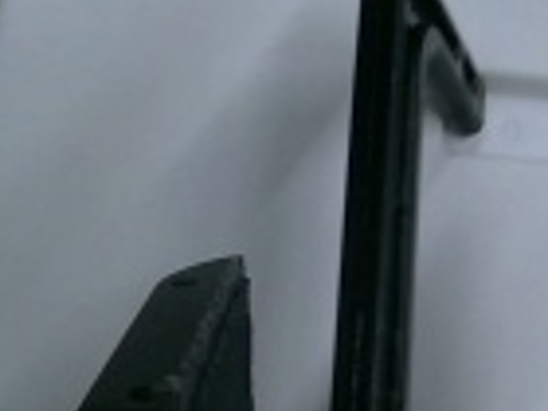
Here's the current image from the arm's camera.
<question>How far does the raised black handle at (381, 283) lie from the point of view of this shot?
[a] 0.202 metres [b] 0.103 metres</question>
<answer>[b] 0.103 metres</answer>
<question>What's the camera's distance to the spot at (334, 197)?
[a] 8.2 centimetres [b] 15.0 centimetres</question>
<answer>[b] 15.0 centimetres</answer>
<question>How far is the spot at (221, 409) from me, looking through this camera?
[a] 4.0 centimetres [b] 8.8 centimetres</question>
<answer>[b] 8.8 centimetres</answer>
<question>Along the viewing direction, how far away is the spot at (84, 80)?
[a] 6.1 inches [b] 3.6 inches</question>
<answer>[a] 6.1 inches</answer>
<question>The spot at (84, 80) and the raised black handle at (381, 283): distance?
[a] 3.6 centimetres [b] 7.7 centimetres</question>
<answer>[b] 7.7 centimetres</answer>
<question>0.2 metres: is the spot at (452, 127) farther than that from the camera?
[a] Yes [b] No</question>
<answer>[b] No</answer>
